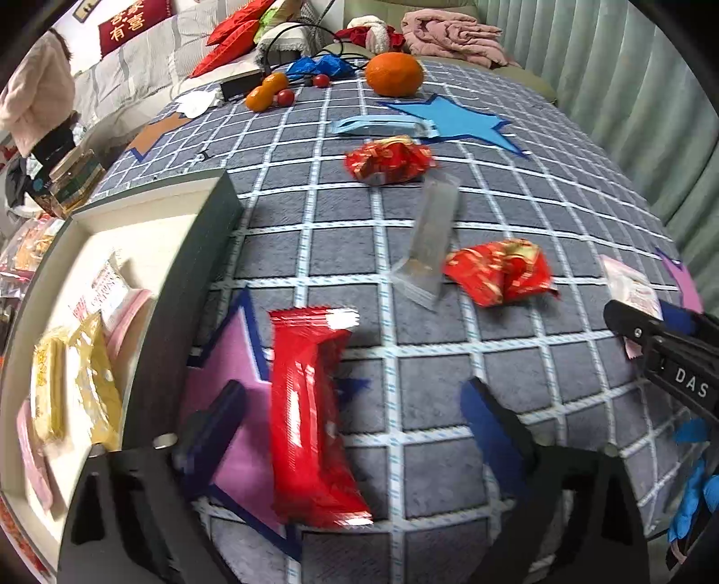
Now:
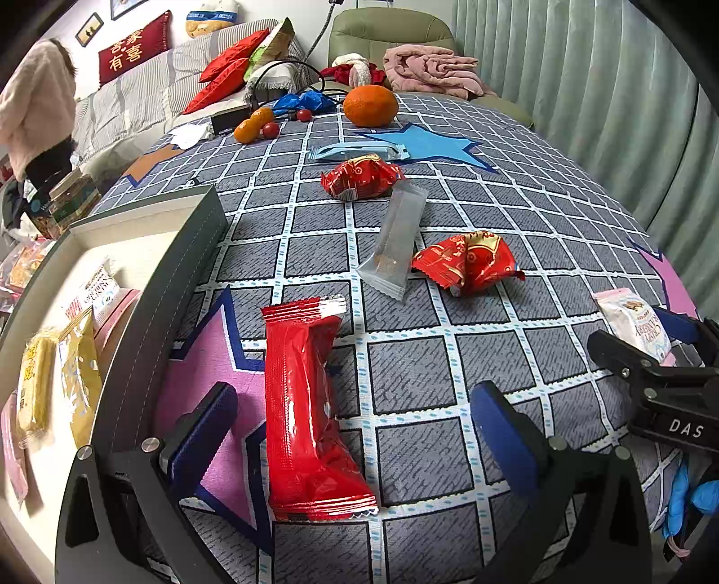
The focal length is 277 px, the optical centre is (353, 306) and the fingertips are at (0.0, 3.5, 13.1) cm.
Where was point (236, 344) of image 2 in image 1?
[259, 354]
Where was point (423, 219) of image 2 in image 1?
[455, 213]
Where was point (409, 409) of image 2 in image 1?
[434, 427]
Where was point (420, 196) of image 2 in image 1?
[453, 186]
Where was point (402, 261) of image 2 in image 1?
[436, 266]
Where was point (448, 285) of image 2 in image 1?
[484, 302]
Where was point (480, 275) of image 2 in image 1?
[513, 286]
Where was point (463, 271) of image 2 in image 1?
[501, 287]
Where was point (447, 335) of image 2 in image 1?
[475, 353]
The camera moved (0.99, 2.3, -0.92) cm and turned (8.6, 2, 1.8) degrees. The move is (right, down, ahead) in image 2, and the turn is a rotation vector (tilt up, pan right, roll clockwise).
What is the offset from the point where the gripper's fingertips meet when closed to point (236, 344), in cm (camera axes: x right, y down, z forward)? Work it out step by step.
Same point in image 1: (259, 354)
Lens distortion: small
Corrected for the turn = (259, 354) rotated by (-8.6, -2, -1.8) degrees = (246, 403)
Disparity in y = 403 - 344 = 59 px
Pixels from centre = 403 - 306 = 97 px
Depth = (focal length * move down - pixels from centre * move ahead) / disparity = (277 * 2.3 - 97 * (-0.92)) / 59 = (637.1 - (-89.24)) / 59 = 726.34 / 59 = 12.3 cm
Right of the camera: about -5.6 cm
Down from the camera: about 1.8 cm
Offset = (right, down, depth) - fingertips = (-5.6, 1.8, 12.3) - (0.0, 3.5, 13.1) = (-5.6, -1.7, -0.8) cm
Between the fingers? no
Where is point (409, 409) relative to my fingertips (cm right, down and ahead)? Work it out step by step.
Same point in image 1: (434, 427)
Lens distortion: too large to triangulate
Depth by eye: about 10.6 cm
Right of the camera: about 2.3 cm
Down from the camera: about 4.2 cm
Offset = (right, down, depth) - fingertips = (2.3, 4.2, 10.6) - (0.0, 3.5, 13.1) = (2.3, 0.7, -2.5) cm
Between the fingers? maybe
